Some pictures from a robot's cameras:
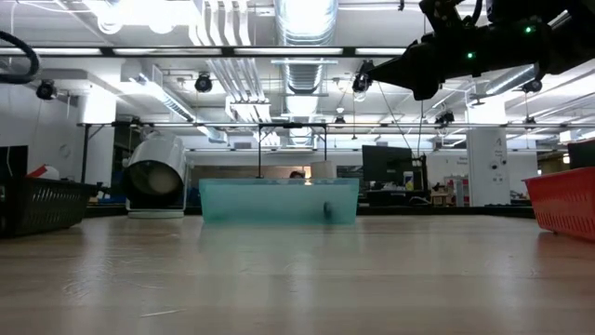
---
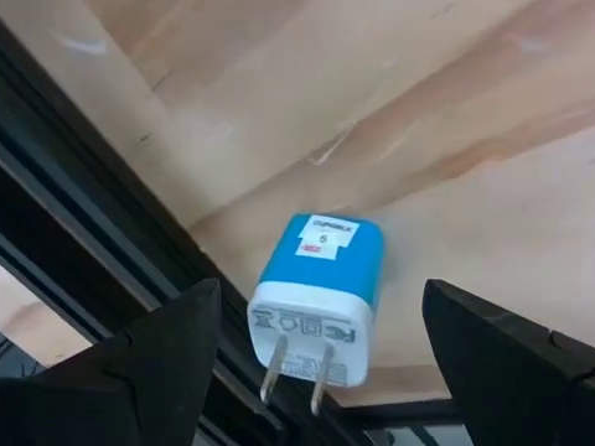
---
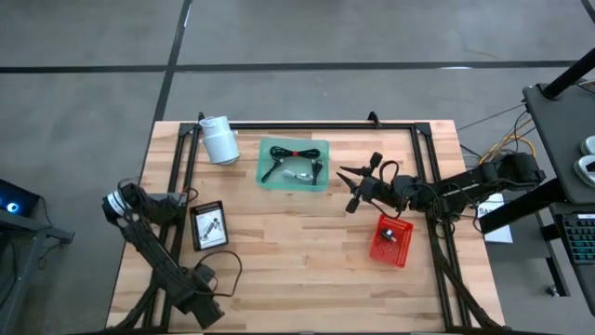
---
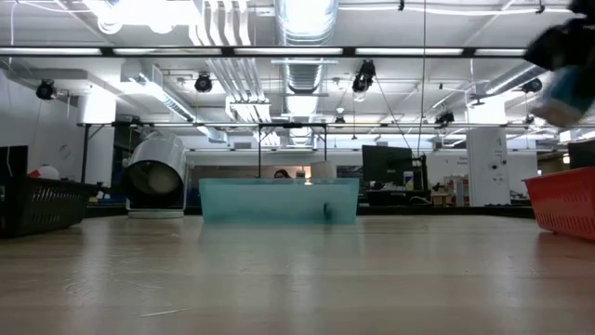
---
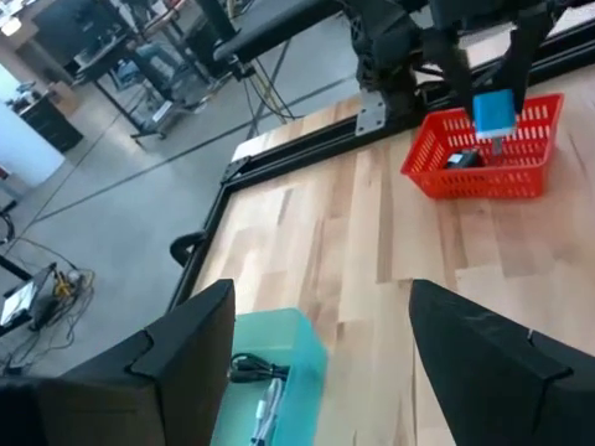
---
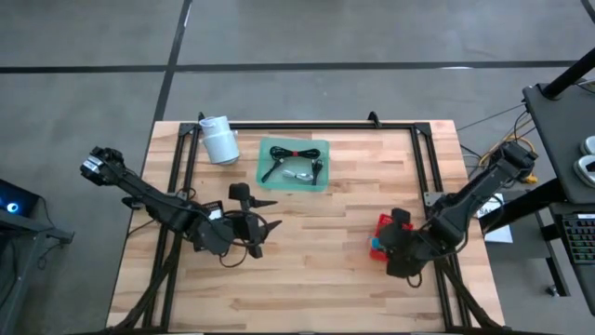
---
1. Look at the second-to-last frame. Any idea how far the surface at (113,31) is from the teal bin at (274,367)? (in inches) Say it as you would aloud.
one hundred fifty-three inches
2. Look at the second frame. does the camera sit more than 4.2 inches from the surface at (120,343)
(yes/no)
no
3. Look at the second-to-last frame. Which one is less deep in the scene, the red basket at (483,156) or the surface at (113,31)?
the red basket at (483,156)
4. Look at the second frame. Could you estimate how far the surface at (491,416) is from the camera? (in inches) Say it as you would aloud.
three inches
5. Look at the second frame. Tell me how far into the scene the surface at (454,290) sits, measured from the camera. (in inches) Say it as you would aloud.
four inches
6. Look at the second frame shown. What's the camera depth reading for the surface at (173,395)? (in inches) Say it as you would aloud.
three inches
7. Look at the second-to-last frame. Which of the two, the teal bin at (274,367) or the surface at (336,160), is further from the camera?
the surface at (336,160)
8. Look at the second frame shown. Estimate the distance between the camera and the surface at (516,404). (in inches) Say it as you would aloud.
three inches
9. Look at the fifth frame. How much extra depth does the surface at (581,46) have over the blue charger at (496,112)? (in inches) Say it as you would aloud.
six inches
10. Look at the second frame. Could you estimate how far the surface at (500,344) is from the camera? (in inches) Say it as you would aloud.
three inches
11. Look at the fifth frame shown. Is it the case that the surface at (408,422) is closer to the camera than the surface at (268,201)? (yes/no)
yes
